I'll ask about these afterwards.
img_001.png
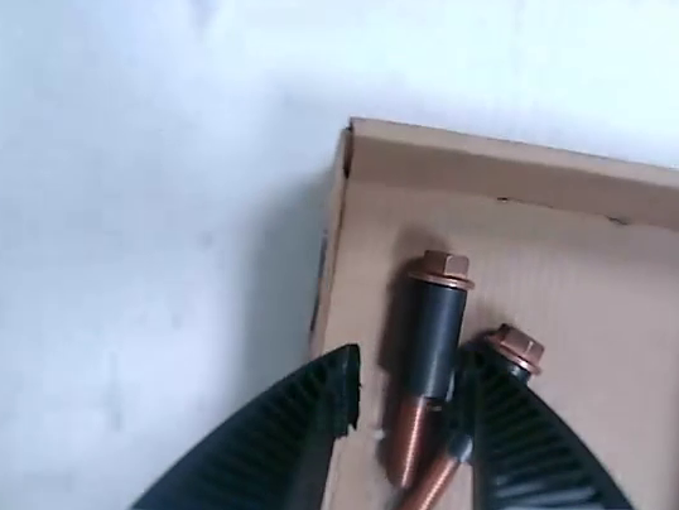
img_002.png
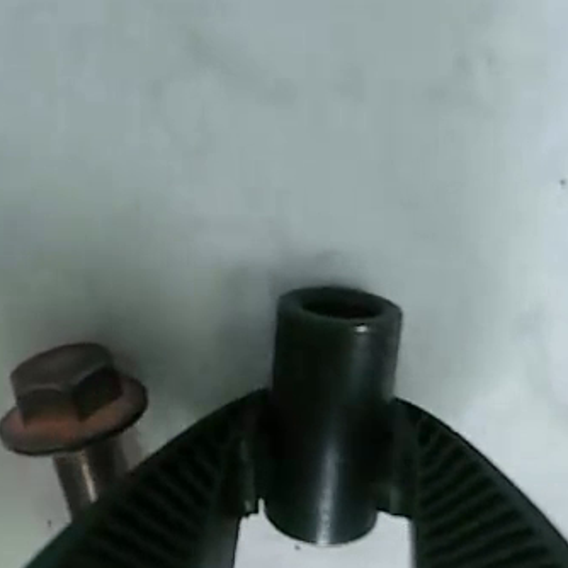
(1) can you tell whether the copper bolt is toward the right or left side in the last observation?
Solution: left
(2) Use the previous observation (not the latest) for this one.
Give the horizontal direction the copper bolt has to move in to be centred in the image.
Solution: left
